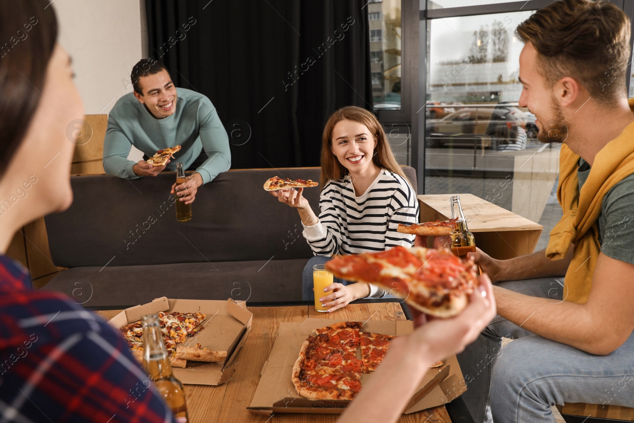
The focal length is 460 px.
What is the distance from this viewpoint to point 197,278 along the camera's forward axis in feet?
8.95

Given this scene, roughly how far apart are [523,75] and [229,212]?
198 cm

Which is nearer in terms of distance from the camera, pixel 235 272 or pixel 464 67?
pixel 235 272

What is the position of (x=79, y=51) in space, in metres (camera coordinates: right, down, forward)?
(-1.85, -1.25, 3.62)

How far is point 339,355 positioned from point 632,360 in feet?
2.68

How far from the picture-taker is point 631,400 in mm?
1272

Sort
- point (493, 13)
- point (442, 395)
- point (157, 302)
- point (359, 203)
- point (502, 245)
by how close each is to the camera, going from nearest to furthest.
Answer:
point (442, 395) → point (157, 302) → point (359, 203) → point (502, 245) → point (493, 13)

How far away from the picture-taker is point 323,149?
2.47 meters

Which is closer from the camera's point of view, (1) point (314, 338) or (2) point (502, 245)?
(1) point (314, 338)

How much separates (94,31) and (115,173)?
1.54 metres

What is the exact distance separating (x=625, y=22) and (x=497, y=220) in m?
1.52

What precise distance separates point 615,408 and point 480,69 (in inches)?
140

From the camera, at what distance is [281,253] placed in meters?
3.02

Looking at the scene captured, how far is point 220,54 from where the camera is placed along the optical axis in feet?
14.5

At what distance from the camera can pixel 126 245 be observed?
9.91 ft

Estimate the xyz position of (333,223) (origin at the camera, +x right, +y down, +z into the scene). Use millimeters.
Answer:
(82, 63, 2365)

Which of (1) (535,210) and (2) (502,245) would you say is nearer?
(2) (502,245)

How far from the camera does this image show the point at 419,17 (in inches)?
164

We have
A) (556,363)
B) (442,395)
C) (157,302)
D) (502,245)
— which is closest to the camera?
(442,395)

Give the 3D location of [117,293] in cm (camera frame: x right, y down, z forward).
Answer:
(-113, 47, 264)

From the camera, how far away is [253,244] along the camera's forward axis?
9.93ft

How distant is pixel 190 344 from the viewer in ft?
4.64

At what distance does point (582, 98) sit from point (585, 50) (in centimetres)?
14
